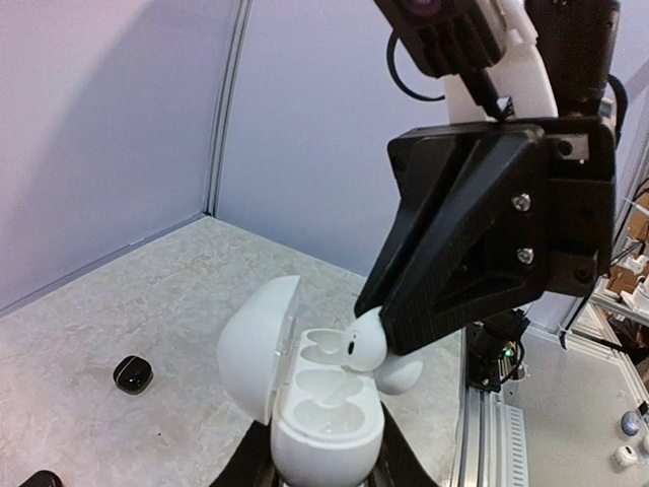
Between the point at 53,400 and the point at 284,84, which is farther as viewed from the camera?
the point at 284,84

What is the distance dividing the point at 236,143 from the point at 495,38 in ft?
2.851

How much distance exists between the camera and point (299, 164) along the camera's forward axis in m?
0.839

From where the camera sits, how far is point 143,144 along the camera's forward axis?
0.652m

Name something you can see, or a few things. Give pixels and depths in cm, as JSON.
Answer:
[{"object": "socket", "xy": [329, 391], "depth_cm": 7.4}]

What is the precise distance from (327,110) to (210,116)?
312 mm

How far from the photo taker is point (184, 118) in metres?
0.740

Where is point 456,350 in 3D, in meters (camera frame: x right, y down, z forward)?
(0.264, 0.217, 0.615)

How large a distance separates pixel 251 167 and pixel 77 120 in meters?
0.483

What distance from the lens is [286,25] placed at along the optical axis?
73.4 centimetres

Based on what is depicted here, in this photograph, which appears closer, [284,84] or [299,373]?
[299,373]

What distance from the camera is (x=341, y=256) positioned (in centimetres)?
86.9

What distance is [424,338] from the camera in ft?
0.281

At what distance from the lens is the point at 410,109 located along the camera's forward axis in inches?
27.71

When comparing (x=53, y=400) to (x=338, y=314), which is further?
(x=338, y=314)

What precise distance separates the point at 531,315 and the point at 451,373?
36.4cm

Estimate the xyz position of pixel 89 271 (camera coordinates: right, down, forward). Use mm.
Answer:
(-454, 63, 571)

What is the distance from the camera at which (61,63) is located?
1.292 ft
